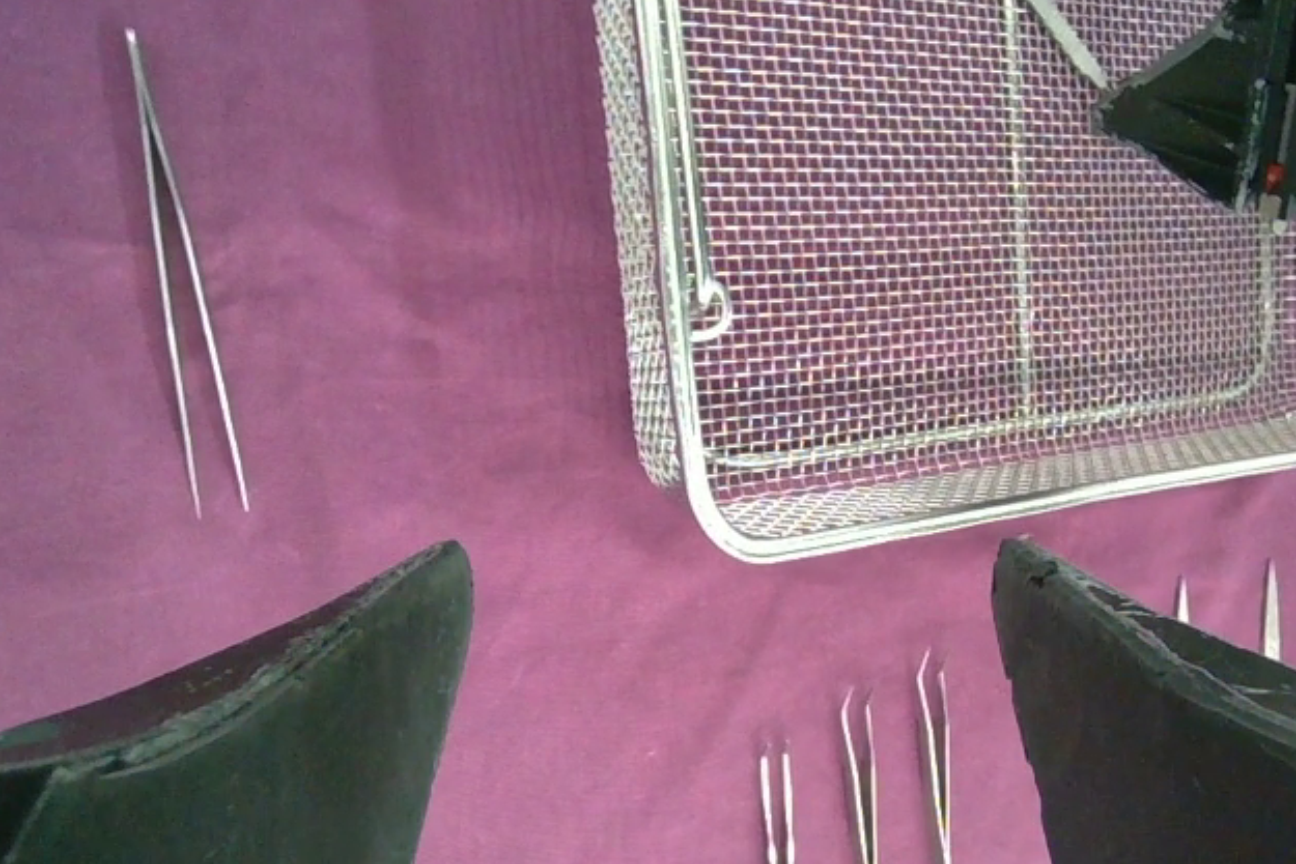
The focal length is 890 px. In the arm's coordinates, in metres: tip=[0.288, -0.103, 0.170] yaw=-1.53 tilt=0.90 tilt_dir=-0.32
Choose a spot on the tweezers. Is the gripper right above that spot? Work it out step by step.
Tweezers: at (158, 168)
Where the gripper would land: (543, 485)
Offset right in the image ≈ -0.104 m
Offset up in the image ≈ 0.093 m
Image right, in the arm's axes = (cos(yaw), sin(yaw)) = (cos(-1.53), sin(-1.53)) = (0.041, -0.999)
Image up, in the arm's axes = (-sin(yaw), cos(yaw)) = (0.999, 0.041)
Move = offset right × image right + offset up × image up = -0.104 × (0.041, -0.999) + 0.093 × (0.999, 0.041) = (0.089, 0.108) m
Target = tip + move = (0.288, -0.103) + (0.089, 0.108) = (0.377, 0.005) m
Length of the move = √(0.089² + 0.108²) = 0.140 m
Lined up (within 0.02 m)? 0.140 ≥ 0.02, so no
